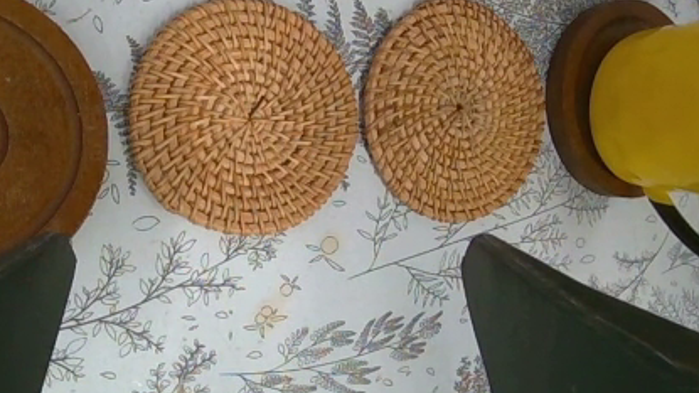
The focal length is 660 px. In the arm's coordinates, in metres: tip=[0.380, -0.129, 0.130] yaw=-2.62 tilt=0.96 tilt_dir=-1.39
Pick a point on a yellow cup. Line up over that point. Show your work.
Yellow cup: at (682, 105)
Going straight down, the gripper lands at: (139, 215)
Gap right in the picture ≈ 0.224 m
Gap up in the picture ≈ 0.047 m
Picture right, in the arm's axes = (cos(yaw), sin(yaw)) = (cos(-2.62), sin(-2.62)) = (-0.867, -0.498)
Picture up, in the arm's axes = (-sin(yaw), cos(yaw)) = (0.498, -0.867)
Move = gap right * picture right + gap up * picture up = 0.224 * (-0.867, -0.498) + 0.047 * (0.498, -0.867) = (-0.171, -0.152) m
New position = tip + move = (0.380, -0.129) + (-0.171, -0.152) = (0.209, -0.281) m
Distance to move = sqrt((-0.171)^2 + (-0.152)^2) = 0.229 m
Lined up already (within 0.02 m)? 0.229 >= 0.02, so no
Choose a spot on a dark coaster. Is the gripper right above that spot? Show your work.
Dark coaster: at (580, 95)
Going straight down, the gripper lands at: (139, 215)
Gap right in the picture ≈ 0.226 m
Gap up in the picture ≈ 0.057 m
Picture right, in the arm's axes = (cos(yaw), sin(yaw)) = (cos(-2.62), sin(-2.62)) = (-0.867, -0.498)
Picture up, in the arm's axes = (-sin(yaw), cos(yaw)) = (0.498, -0.867)
Move = gap right * picture right + gap up * picture up = 0.226 * (-0.867, -0.498) + 0.057 * (0.498, -0.867) = (-0.168, -0.162) m
New position = tip + move = (0.380, -0.129) + (-0.168, -0.162) = (0.212, -0.291) m
Distance to move = sqrt((-0.168)^2 + (-0.162)^2) = 0.233 m
Lined up (within 0.02 m)? 0.233 >= 0.02, so no
